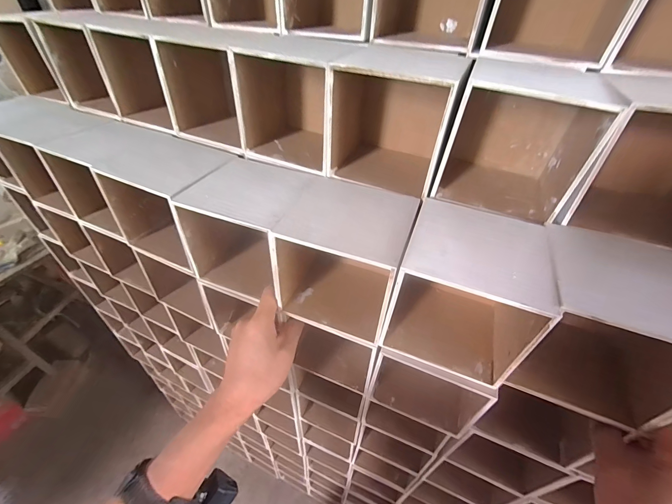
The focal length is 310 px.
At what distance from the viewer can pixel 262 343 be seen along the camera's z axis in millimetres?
306

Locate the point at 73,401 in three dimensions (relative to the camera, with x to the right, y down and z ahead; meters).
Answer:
(-1.185, 0.674, 1.400)

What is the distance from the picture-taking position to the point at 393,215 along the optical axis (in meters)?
0.287

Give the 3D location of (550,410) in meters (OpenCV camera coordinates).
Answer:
(0.249, 0.183, 0.358)

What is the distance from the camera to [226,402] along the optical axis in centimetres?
29.4

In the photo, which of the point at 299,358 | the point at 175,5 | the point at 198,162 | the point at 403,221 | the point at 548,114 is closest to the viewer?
the point at 403,221

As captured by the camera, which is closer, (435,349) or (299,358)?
(435,349)

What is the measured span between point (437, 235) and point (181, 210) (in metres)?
0.245

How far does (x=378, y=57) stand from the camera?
13.17 inches

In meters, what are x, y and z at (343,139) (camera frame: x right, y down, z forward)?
(0.009, -0.130, 0.357)

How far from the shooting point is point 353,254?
0.248m

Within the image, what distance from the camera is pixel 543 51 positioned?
376 millimetres

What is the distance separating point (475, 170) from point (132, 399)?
1814mm

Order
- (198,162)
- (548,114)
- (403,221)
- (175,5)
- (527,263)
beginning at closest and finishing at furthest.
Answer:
1. (527,263)
2. (403,221)
3. (548,114)
4. (198,162)
5. (175,5)

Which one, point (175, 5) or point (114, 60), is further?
point (175, 5)

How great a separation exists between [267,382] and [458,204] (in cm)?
25.7

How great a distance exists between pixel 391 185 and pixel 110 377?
172.4 centimetres

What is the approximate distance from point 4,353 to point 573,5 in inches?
74.95

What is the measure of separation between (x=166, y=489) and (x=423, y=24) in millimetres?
584

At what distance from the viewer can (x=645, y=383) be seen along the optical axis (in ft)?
0.867

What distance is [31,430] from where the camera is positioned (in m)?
1.315

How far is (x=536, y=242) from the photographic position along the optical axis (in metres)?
0.254

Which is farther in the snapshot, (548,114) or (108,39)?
(108,39)
